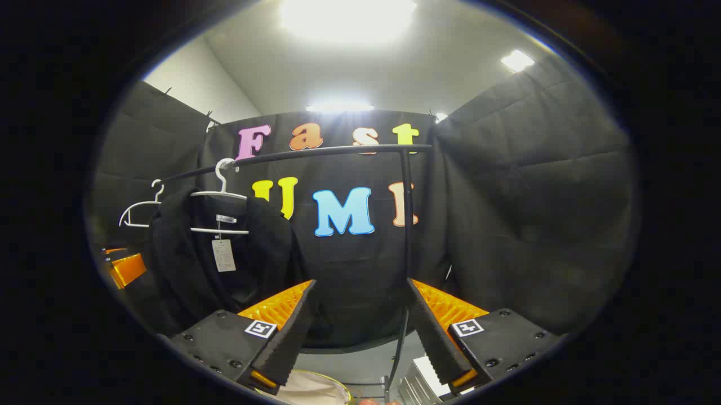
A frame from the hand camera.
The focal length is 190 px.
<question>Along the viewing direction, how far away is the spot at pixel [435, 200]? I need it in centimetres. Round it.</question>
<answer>107 cm</answer>
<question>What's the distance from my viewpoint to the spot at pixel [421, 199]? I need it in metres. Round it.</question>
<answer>1.14 m</answer>
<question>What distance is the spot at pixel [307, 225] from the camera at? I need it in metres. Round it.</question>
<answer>1.05 m</answer>
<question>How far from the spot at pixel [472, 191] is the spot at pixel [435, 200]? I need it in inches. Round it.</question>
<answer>11 in</answer>
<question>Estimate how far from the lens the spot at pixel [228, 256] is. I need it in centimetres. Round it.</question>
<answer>34 cm</answer>
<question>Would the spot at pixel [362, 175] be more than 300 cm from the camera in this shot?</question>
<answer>no</answer>
